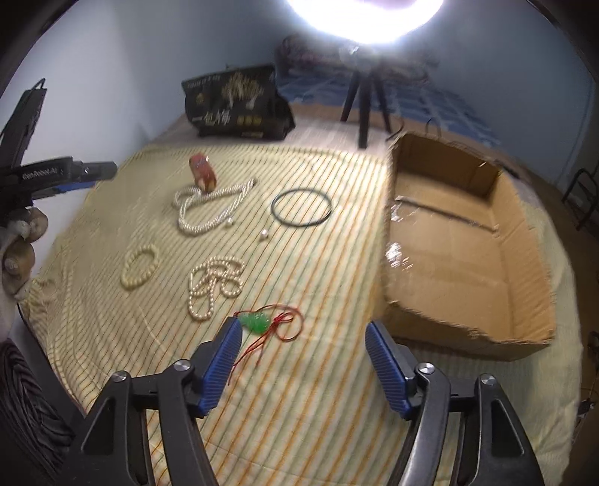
(1) Guess how far the point at column 228, row 121 is from the lens.
Solution: I'd say 0.381 m.
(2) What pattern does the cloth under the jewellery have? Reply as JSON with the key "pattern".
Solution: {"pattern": "stripes"}
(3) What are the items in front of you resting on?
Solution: A cloth-covered surface
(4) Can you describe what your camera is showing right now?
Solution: I see a cloth-covered surface with bead jewellery, a dark bangle, a green pendant on a red cord and an open cardboard box, with a bright light on a tripod behind them and black and blue gripper fingers in view.
(5) Give the depth of the green pendant at column 257, row 322 relative to the camera.
Solution: The camera is 0.189 m from the green pendant at column 257, row 322.
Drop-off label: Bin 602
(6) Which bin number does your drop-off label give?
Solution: Bin 602
